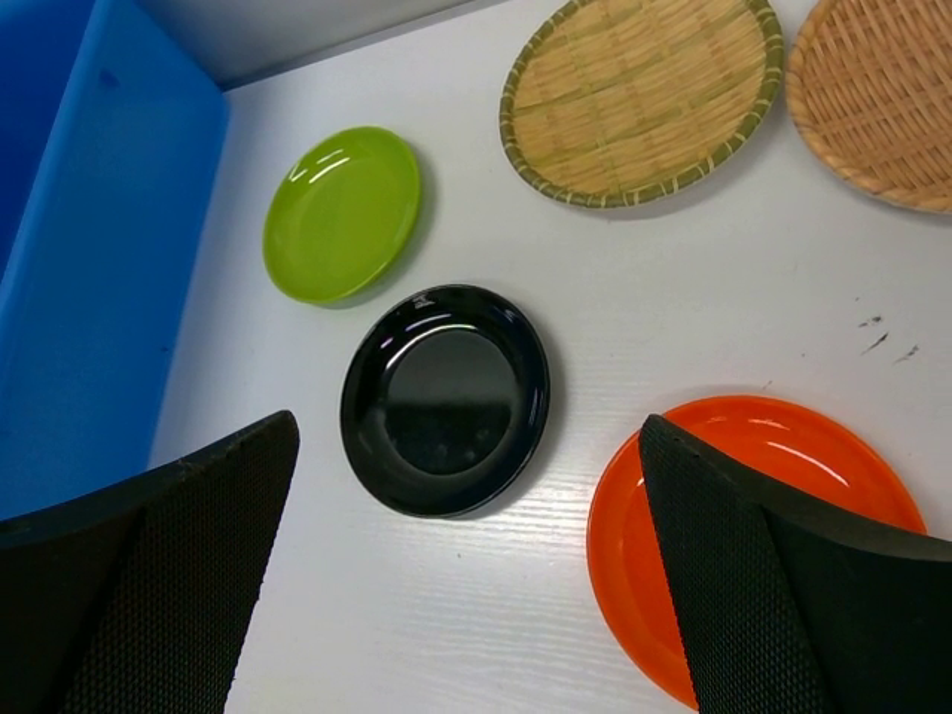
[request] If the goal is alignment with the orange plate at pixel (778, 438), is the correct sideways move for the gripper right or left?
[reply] Right
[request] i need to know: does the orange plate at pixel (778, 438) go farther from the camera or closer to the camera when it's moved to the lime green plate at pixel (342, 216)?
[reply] Farther
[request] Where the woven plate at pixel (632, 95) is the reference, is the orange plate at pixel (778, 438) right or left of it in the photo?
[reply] Right
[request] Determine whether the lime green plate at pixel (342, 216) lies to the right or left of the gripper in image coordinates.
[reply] Left
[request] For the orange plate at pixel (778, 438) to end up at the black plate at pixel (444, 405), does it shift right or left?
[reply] Left
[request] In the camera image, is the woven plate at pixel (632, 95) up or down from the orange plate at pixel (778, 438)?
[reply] Up
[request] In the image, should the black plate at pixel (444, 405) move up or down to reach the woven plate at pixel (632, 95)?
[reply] Up
